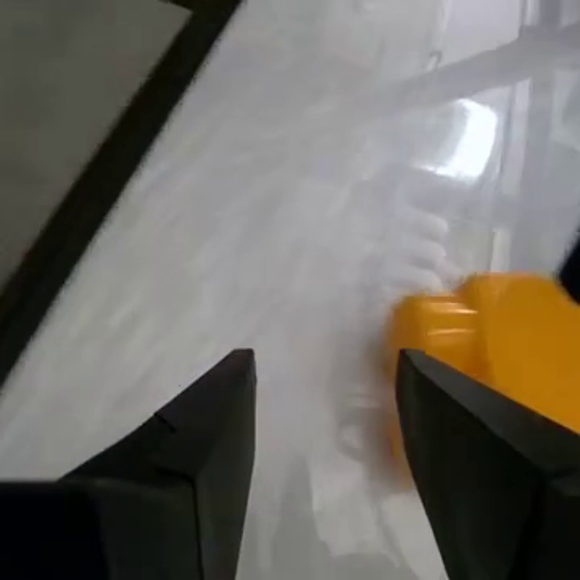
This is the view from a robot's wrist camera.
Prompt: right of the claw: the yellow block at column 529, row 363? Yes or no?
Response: Yes

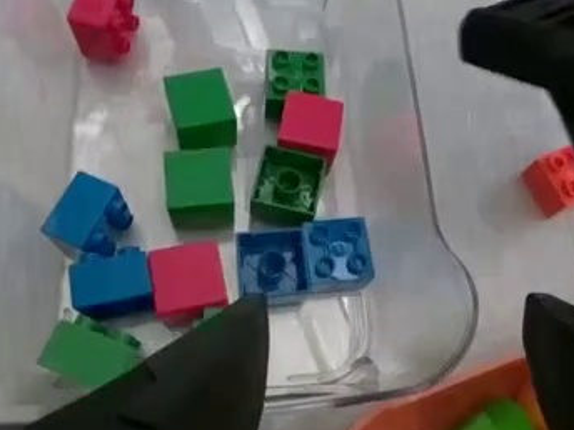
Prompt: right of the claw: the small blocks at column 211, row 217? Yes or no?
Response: No

